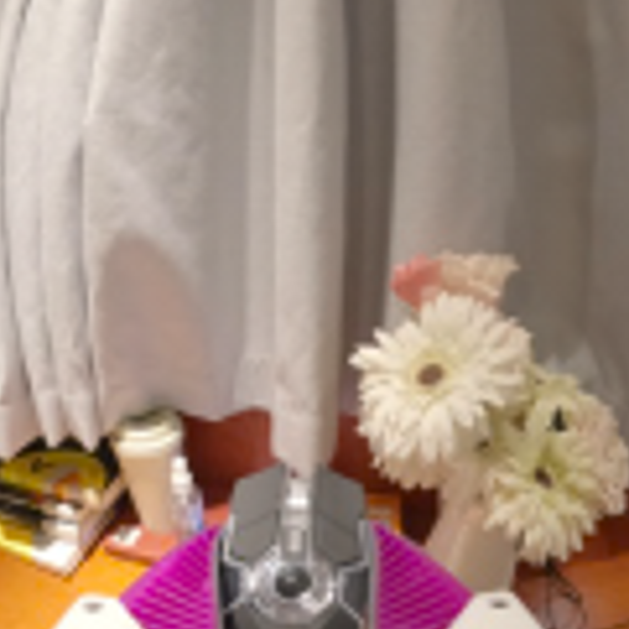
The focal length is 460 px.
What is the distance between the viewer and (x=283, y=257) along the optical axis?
14.91 inches

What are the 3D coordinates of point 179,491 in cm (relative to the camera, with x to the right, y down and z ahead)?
(-15.4, 20.1, 47.7)

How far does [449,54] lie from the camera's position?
0.346 metres

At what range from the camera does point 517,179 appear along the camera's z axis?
472 mm

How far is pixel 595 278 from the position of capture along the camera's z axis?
1.530 ft

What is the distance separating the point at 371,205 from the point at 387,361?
0.191m

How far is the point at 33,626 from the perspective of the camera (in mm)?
361

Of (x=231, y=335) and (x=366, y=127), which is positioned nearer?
(x=366, y=127)

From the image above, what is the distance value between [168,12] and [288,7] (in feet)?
0.417

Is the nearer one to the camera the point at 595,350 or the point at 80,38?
the point at 80,38

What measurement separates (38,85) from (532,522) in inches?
21.85

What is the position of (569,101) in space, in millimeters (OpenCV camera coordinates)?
(306, -260, 434)

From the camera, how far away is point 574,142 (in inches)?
17.58

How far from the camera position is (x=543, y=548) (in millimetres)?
249

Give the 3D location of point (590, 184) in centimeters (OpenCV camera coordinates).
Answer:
(32.9, -16.1, 45.3)

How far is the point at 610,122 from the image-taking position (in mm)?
400

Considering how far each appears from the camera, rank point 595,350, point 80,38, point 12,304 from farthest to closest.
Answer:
point 595,350
point 12,304
point 80,38

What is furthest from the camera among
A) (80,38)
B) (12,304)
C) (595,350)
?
(595,350)

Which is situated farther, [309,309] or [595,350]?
[595,350]

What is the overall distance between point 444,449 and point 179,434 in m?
0.355

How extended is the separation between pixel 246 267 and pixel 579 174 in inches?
16.51

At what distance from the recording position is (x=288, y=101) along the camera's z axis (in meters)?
0.344

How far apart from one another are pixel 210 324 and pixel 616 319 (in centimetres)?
46.0
